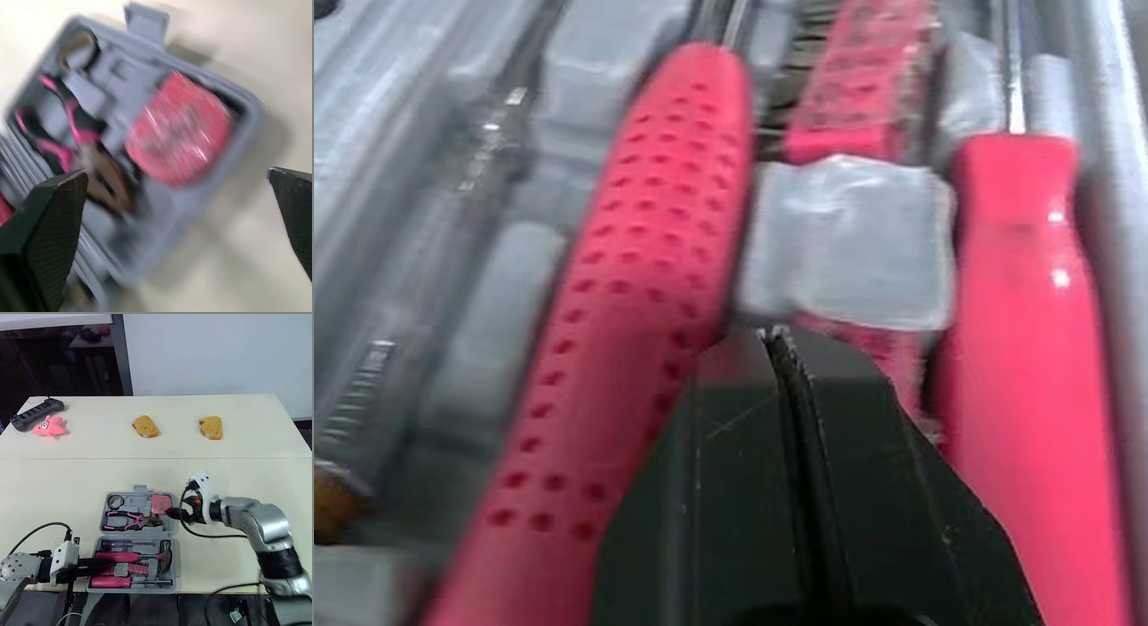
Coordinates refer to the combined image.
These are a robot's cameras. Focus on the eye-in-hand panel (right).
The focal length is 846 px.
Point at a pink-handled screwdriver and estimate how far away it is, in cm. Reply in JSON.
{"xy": [1030, 356], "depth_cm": 11.1}
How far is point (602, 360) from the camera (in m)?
0.10
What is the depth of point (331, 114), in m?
0.12
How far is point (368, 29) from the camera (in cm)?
12.9
